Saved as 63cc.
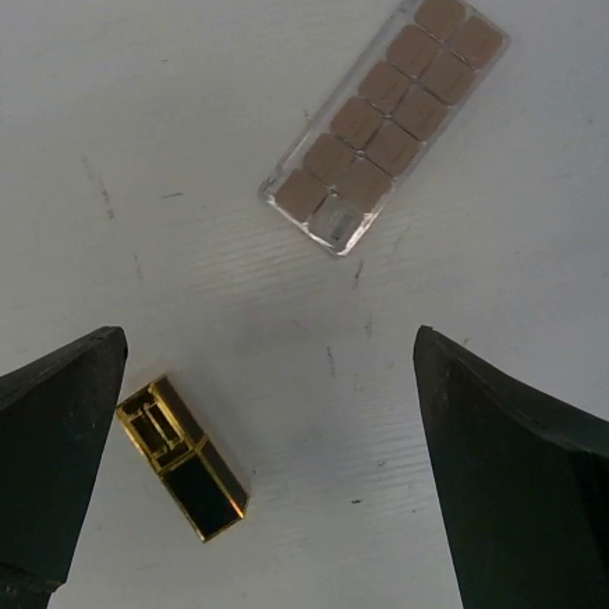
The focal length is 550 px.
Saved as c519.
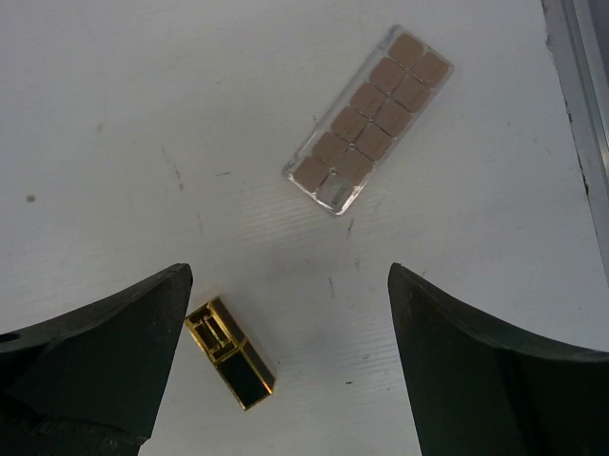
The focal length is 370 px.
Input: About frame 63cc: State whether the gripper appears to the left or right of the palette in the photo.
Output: left
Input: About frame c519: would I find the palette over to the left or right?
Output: right
